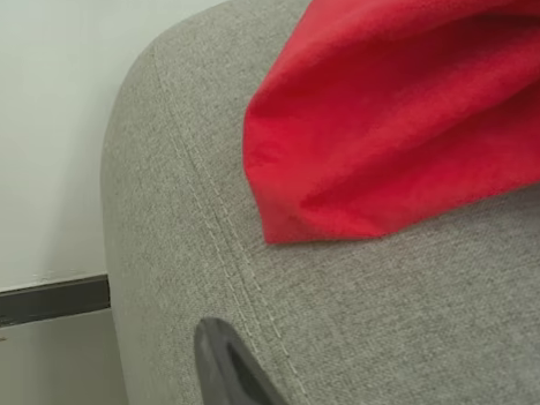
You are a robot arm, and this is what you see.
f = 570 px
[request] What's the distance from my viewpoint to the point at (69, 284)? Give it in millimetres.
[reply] 552 mm
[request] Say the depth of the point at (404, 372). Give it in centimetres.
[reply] 15.4 cm
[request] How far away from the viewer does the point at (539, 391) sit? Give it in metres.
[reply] 0.143 m
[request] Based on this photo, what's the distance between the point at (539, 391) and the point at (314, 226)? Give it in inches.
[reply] 2.8 in
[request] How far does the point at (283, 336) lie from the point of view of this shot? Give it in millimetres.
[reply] 174 mm
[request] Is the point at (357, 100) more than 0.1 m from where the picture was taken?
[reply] Yep
